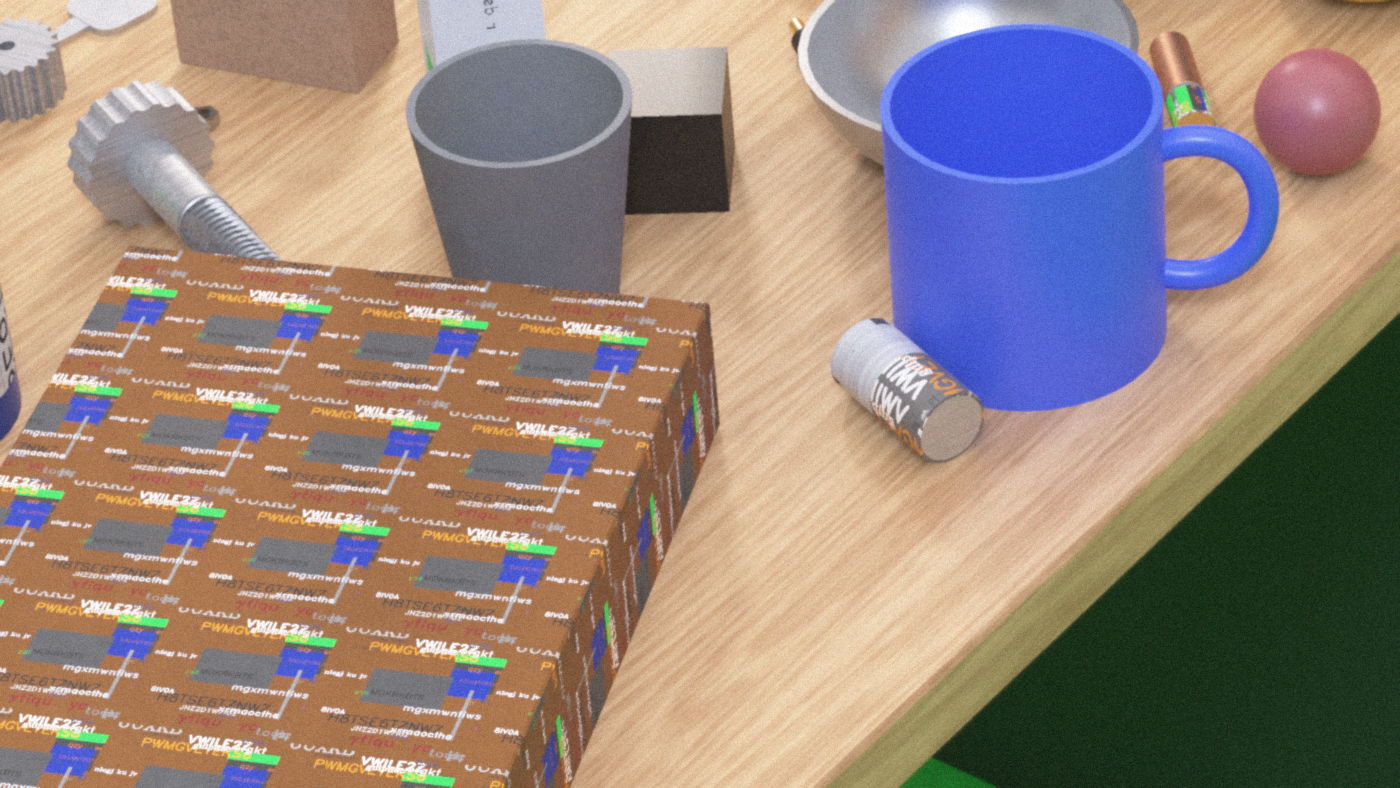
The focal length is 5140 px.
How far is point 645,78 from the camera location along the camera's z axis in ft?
5.727

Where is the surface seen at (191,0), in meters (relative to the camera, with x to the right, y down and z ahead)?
(-0.181, -0.140, 1.826)

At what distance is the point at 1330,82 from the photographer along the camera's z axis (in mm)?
1716

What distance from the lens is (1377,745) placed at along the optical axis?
7.627 ft

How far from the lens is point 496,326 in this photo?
63.91 inches

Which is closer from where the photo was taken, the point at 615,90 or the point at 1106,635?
the point at 615,90

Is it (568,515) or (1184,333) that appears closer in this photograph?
(568,515)

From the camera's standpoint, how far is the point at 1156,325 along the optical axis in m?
1.661

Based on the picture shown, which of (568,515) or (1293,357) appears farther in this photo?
(1293,357)

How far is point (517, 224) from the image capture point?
1.651 meters

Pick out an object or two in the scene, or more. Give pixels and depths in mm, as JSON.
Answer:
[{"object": "battery", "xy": [1180, 80], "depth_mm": 1769}, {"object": "mug", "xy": [1050, 246], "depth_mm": 1612}]

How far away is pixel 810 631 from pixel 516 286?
0.514 ft

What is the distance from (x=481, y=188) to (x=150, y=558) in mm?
179

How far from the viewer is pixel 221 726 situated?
4.853 feet

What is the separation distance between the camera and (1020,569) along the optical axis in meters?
1.588

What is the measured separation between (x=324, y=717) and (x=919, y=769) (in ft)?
3.541

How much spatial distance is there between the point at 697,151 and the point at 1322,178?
212 mm

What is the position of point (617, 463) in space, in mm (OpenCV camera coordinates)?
(-25, 21, 1563)
